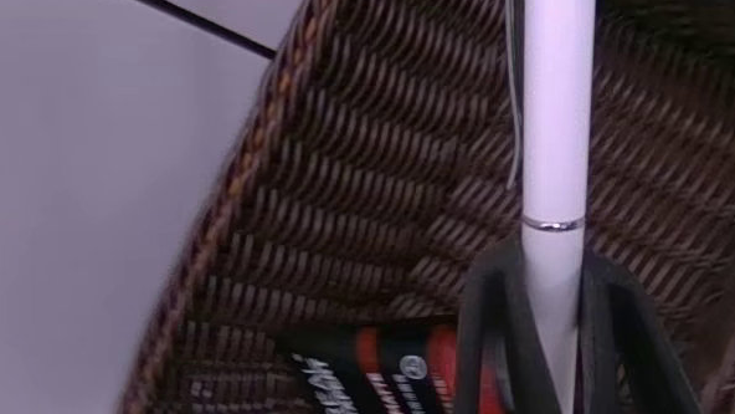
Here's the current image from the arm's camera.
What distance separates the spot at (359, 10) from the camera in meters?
Somewhere near 0.299 meters.
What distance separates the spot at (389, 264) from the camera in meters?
Somewhere near 0.363 meters.
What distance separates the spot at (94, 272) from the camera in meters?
Somewhere near 0.299 meters.
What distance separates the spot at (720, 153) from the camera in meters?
Somewhere near 0.295 meters.
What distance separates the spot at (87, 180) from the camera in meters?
Somewhere near 0.280 meters.
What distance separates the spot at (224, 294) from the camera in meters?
Somewhere near 0.319 meters.
